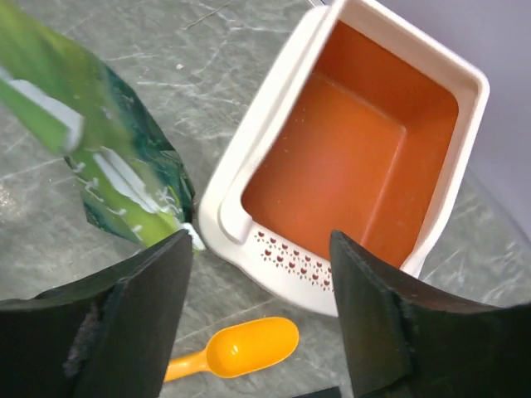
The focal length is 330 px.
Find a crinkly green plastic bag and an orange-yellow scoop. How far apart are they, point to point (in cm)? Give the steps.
Crinkly green plastic bag: at (76, 105), depth ≈ 21.0 cm
Orange-yellow scoop: at (247, 347), depth ≈ 42.8 cm
Offset across the image ≈ 27.5 cm
Depth offset = 42.8 - 21.0 = 21.8 cm
Distance = sqrt(offset across the image^2 + depth offset^2) = sqrt(27.5^2 + 21.8^2) = 35.1 cm
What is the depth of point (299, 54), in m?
0.415
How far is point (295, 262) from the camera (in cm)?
38.1
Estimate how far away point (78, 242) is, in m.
0.427
